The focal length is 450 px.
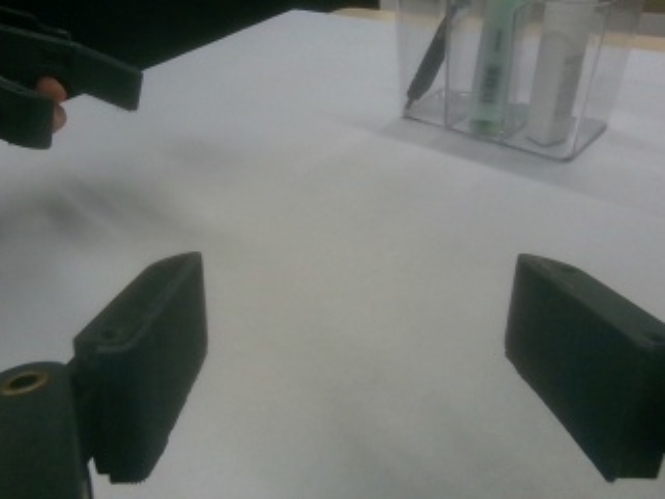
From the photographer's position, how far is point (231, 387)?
183 mm

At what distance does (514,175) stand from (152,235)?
0.713 feet

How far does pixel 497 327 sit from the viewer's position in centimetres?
18.9

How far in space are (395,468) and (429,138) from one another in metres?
0.225

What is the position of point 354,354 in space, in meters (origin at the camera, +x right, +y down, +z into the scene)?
(0.009, 0.044, 0.188)

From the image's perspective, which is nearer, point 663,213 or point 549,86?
point 663,213

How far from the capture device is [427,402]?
0.168 m

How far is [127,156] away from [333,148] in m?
0.167

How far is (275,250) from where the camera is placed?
24.4 centimetres

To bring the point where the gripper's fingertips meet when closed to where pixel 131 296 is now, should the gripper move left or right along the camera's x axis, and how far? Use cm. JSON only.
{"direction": "left", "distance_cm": 4.0}

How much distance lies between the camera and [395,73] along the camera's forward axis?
407 mm

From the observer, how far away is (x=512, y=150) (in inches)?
11.34

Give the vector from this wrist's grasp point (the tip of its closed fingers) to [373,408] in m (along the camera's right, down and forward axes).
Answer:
(0.011, 0.053, 0.056)

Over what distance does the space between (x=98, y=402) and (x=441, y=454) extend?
0.401ft

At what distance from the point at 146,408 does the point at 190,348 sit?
0.78 inches

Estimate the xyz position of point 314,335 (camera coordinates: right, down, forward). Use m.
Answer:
(-0.008, 0.038, 0.198)

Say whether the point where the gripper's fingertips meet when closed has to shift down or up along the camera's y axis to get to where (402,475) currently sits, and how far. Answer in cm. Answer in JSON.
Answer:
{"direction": "down", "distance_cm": 6.8}

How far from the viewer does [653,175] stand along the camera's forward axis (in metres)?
0.251

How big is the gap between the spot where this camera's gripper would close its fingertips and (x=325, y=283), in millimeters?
109

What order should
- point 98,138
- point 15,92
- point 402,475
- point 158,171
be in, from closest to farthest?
point 402,475 → point 15,92 → point 158,171 → point 98,138

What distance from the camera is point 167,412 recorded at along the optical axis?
7.7 centimetres

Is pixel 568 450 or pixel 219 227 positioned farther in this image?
pixel 219 227

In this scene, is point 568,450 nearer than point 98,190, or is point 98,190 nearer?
point 568,450

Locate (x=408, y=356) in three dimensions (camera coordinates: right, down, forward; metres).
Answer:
(0.030, 0.043, 0.184)

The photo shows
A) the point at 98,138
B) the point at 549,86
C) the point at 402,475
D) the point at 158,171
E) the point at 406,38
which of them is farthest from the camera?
the point at 98,138

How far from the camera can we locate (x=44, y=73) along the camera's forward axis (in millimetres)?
244

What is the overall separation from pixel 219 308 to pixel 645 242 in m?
0.203
